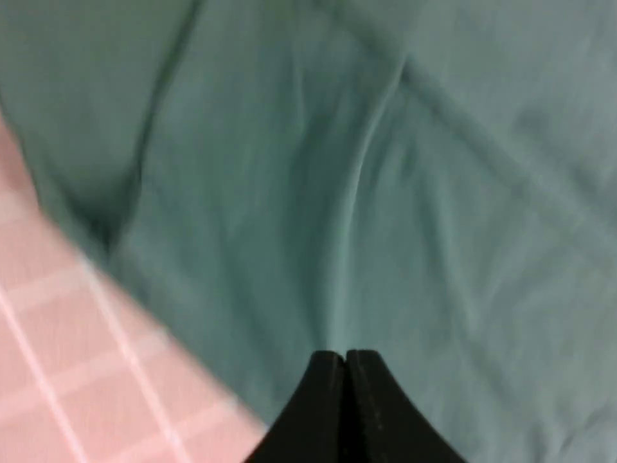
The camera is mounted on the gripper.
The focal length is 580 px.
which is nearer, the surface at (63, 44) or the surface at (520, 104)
surface at (63, 44)

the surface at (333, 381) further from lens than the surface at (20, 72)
No

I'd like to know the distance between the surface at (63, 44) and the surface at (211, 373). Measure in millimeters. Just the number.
190

